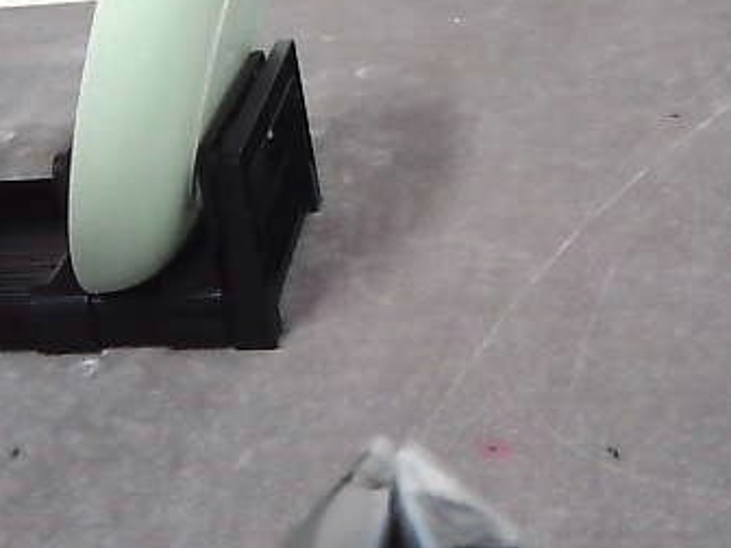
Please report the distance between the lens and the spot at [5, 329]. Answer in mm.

381 millimeters

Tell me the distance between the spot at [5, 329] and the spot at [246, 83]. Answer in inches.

5.2 inches

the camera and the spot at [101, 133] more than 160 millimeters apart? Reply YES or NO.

YES

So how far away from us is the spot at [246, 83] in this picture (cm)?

37.5 centimeters

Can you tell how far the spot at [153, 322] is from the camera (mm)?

372 millimeters

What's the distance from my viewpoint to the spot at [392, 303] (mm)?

383 millimeters

